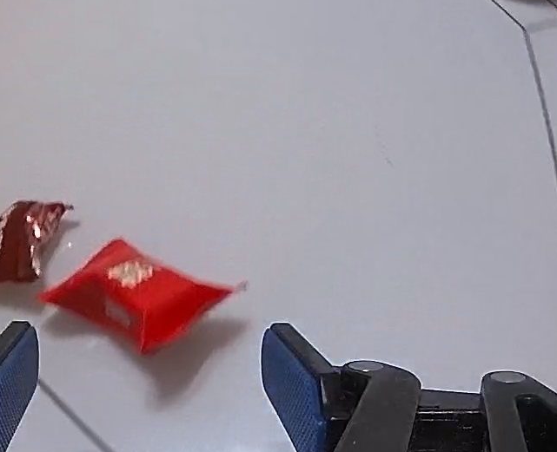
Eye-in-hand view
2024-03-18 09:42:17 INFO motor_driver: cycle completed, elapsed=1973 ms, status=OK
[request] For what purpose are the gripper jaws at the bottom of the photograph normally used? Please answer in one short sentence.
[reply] They are normally used for grasping and holding objects.
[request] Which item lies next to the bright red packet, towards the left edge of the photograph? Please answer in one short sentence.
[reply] A shiny, dark red packet lies next to the bright red packet.
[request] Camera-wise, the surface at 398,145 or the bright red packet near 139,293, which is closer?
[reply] the bright red packet near 139,293
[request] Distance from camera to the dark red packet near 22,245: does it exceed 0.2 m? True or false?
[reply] true
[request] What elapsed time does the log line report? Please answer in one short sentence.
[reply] The log line reports an elapsed time of 1973 ms.
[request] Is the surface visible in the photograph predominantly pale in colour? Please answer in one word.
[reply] Yes.
